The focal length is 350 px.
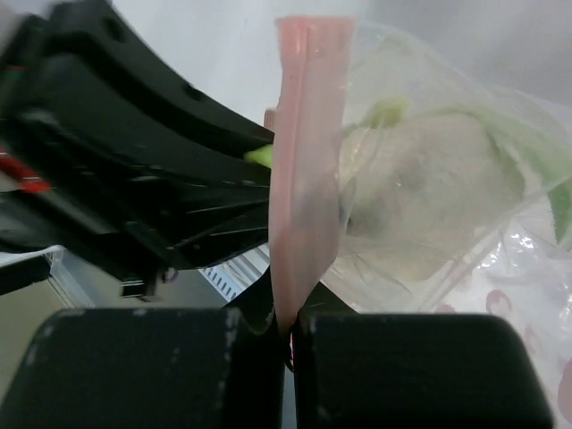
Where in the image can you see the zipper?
[304,134]

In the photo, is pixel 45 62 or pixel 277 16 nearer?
pixel 45 62

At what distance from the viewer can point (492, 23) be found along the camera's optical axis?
0.990 ft

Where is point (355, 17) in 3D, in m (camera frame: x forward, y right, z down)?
(0.354, 0.070, -0.182)

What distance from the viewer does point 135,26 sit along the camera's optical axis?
0.520 m

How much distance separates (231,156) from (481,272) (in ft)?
1.008

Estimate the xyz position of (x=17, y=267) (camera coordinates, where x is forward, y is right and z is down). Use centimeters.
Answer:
(77.9, -61.4, 16.4)

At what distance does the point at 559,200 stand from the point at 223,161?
311 mm

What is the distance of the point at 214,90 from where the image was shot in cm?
47.0

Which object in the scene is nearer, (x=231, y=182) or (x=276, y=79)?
(x=231, y=182)

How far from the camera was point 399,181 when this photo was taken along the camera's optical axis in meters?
0.361

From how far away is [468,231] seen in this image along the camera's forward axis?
1.113ft

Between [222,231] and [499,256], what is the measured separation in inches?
11.77

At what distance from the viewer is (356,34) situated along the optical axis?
359mm

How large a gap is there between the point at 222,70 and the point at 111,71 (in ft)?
1.164

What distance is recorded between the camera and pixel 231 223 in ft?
0.528

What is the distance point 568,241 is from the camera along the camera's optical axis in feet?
0.984

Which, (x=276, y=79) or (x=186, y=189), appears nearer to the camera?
(x=186, y=189)
